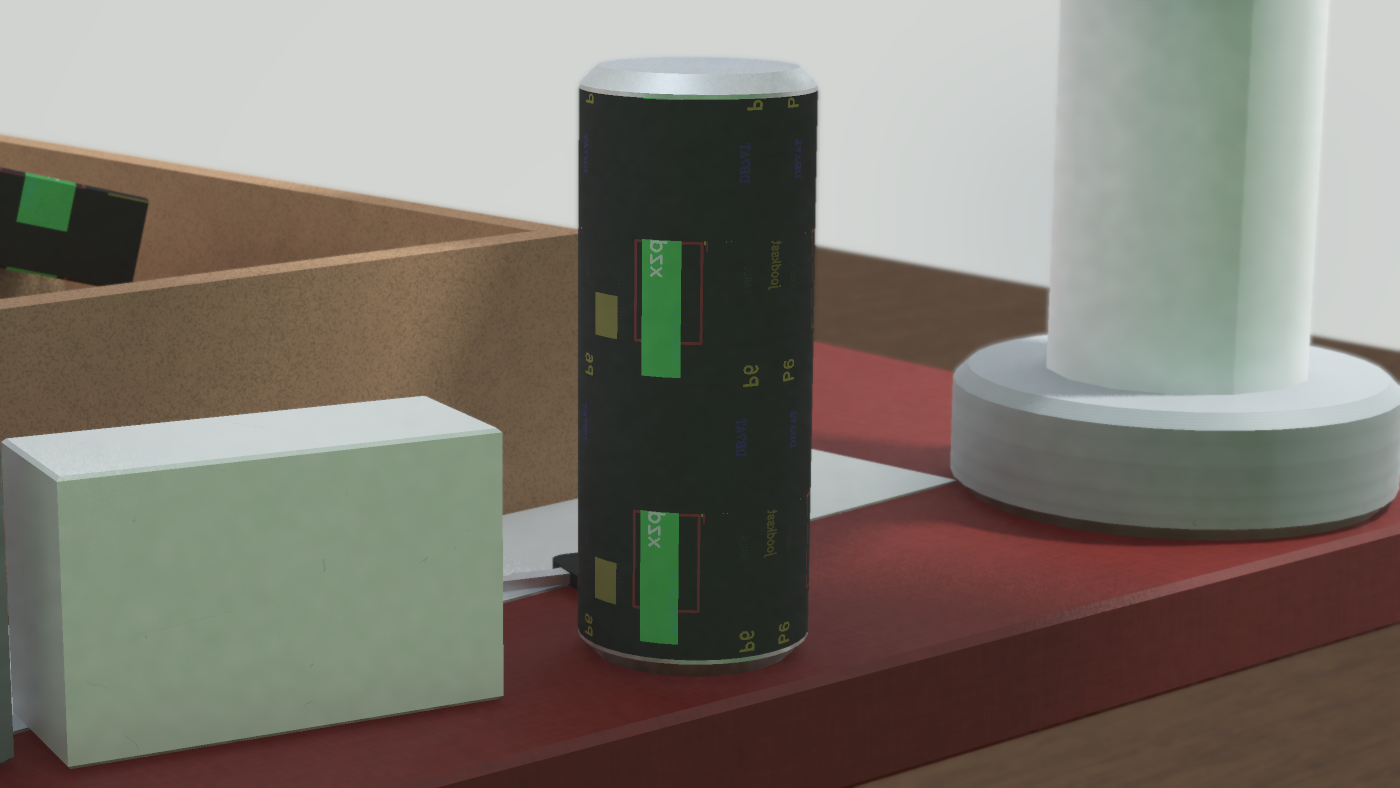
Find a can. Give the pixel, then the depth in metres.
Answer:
[695, 361], 0.586 metres

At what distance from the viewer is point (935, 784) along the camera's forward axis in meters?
3.056

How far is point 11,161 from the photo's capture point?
3.085 ft

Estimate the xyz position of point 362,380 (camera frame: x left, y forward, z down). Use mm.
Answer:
(87, 700, -3)

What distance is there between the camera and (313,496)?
0.554 metres

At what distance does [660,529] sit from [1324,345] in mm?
5264

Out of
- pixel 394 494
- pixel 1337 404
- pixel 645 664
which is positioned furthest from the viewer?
pixel 1337 404

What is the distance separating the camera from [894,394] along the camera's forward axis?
908 mm

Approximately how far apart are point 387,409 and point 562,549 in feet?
0.415

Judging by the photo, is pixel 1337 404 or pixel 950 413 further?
pixel 950 413

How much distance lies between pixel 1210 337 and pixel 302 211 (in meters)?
0.277

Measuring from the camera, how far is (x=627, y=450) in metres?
0.595

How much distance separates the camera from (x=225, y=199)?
0.852 meters

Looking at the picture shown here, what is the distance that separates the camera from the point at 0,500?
1.748ft

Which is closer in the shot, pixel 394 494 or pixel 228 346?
pixel 394 494

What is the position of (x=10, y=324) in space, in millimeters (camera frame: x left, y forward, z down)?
(159, 624, -16)

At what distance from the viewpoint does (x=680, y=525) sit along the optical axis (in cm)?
59.4

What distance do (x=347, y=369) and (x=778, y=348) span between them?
0.489 feet
